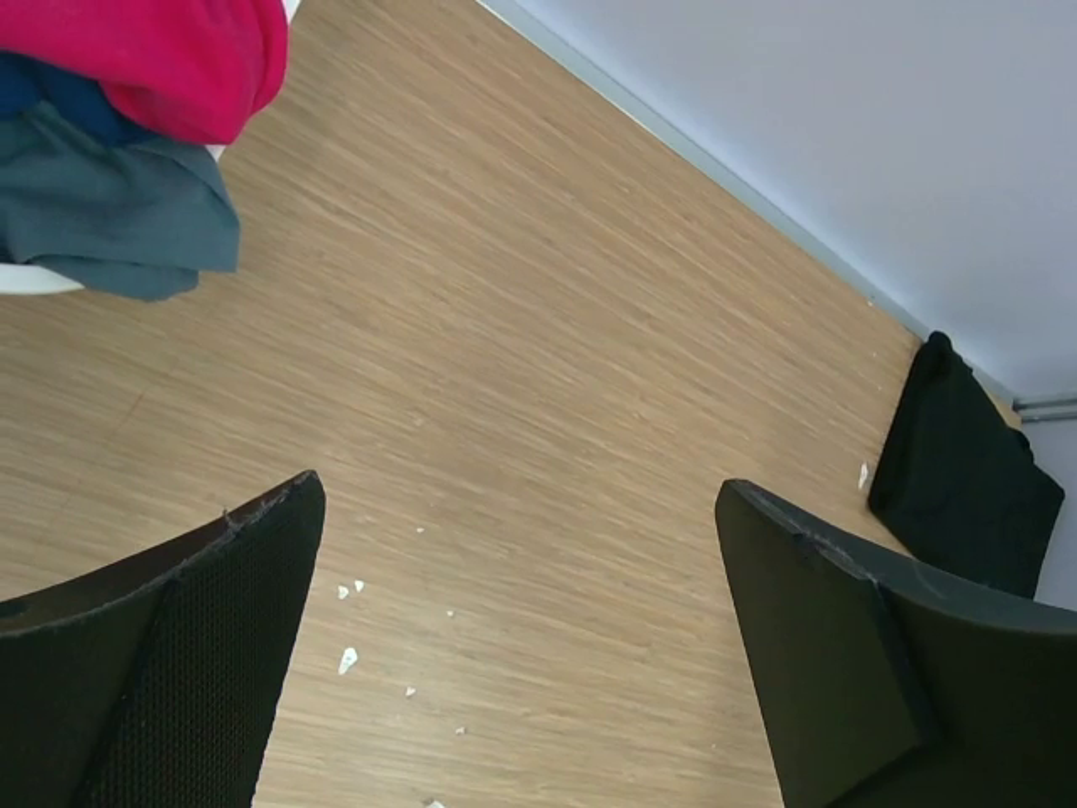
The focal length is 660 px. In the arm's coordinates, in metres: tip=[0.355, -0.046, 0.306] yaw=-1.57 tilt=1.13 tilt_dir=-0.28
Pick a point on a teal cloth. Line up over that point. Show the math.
Teal cloth: at (128, 219)
Where the gripper would land: (289, 511)
Offset right in the picture ~ -0.092 m
Offset up in the picture ~ 0.124 m
Picture right, in the arm's axes = (cos(yaw), sin(yaw)) = (cos(-1.57), sin(-1.57)) = (0.001, -1.000)
Picture up, in the arm's axes = (-sin(yaw), cos(yaw)) = (1.000, 0.001)
Move = offset right * picture right + offset up * picture up = -0.092 * (0.001, -1.000) + 0.124 * (1.000, 0.001) = (0.124, 0.092) m
New position = tip + move = (0.355, -0.046) + (0.124, 0.092) = (0.479, 0.046) m
Length of the move = sqrt(0.124**2 + 0.092**2) = 0.154 m
Lined up already (within 0.02 m)? 0.154 >= 0.02, so no
